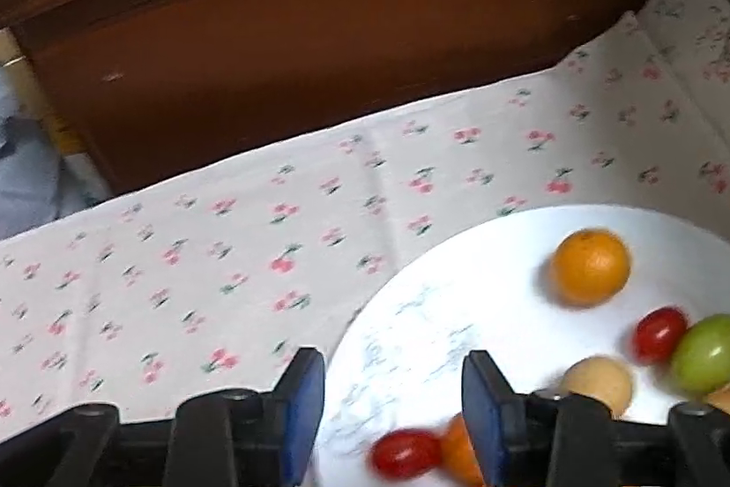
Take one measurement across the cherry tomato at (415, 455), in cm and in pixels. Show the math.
Real span: about 2.7 cm
Edge pixels: (369, 455), (442, 455)
Span in the image = 442 - 369 = 73 px
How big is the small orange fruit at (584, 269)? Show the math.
Real span: about 3.5 cm
Edge pixels: (555, 290), (622, 243)
Span in the image = sqrt((622 - 555)^2 + (290 - 243)^2) = 82 px
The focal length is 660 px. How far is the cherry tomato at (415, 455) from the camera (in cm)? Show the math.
Depth = focal length * real span / span in the image = 660 * 2.7 / 73 = 24.4 cm
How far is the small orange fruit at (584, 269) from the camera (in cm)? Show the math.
Depth = focal length * real span / span in the image = 660 * 3.5 / 82 = 28.2 cm
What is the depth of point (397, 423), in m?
0.264
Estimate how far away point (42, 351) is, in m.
0.355
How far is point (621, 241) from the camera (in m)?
0.272
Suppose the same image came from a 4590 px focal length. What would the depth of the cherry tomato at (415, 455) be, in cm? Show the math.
Depth = focal length * real span / span in the image = 4590 * 2.7 / 73 = 169.8 cm
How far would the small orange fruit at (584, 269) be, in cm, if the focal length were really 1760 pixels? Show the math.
Depth = focal length * real span / span in the image = 1760 * 3.5 / 82 = 75.1 cm
